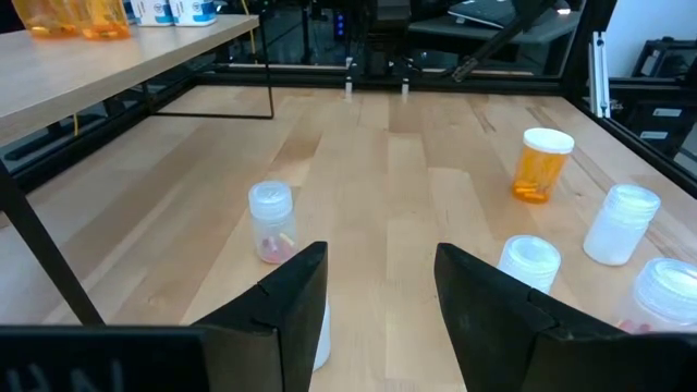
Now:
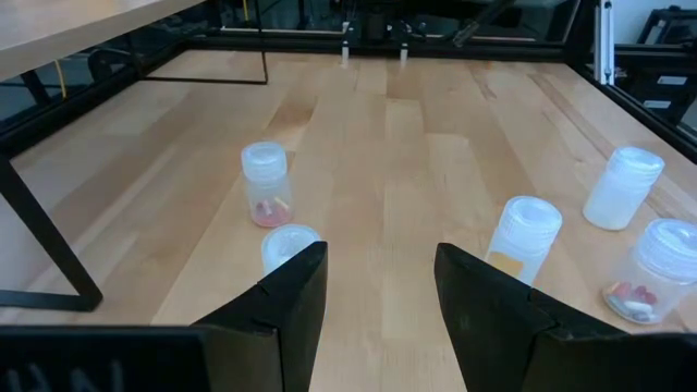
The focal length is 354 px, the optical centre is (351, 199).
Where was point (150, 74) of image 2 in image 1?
[161, 110]
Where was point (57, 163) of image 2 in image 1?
[69, 199]
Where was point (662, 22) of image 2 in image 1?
[657, 52]
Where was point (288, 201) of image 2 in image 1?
[293, 237]
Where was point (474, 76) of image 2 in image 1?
[474, 110]
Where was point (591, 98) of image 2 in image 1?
[589, 131]
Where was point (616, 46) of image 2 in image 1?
[611, 80]
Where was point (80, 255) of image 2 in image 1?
[89, 292]
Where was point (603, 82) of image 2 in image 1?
[600, 115]
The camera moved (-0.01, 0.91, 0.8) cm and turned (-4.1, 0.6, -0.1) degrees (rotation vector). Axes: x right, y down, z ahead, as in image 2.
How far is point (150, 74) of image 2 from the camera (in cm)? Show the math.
Same point in image 1: (161, 110)
Lens distortion: small
With the camera's turn undone = (161, 110) rotated by (4.1, -0.6, 0.1) degrees = (152, 82)
Disparity in y = 82 - 74 = 8 px, too small to triangulate
Estimated depth ≈ 56.6 cm
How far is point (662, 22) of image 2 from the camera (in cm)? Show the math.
Same point in image 1: (657, 52)
Lens distortion: small
With the camera's turn undone = (657, 52) rotated by (4.1, -0.6, 0.1) degrees = (661, 23)
Disparity in x = 661 - 662 = -1 px, too small to triangulate
Estimated depth ≈ 281.3 cm
